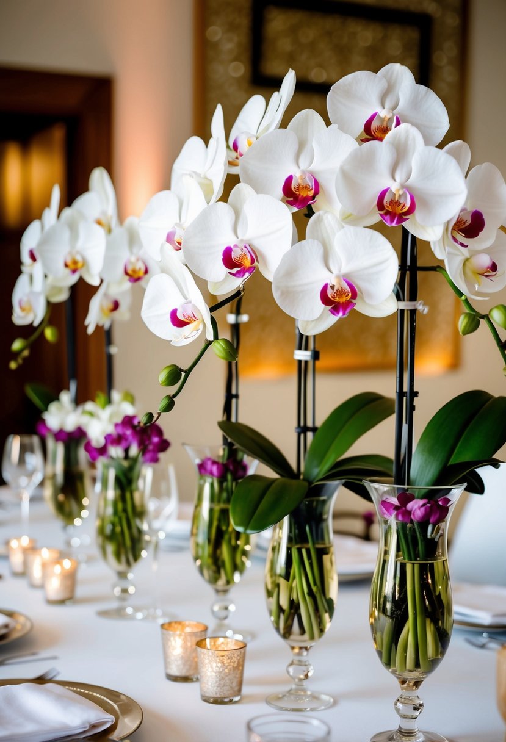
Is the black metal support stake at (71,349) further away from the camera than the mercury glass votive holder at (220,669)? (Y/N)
Y
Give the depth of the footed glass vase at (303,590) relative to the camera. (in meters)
1.418 meters
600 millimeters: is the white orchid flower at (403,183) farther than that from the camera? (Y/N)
Y
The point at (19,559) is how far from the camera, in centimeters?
198.4 centimeters
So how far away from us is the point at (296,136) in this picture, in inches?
51.7 inches
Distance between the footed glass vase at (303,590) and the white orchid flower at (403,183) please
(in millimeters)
452 millimeters
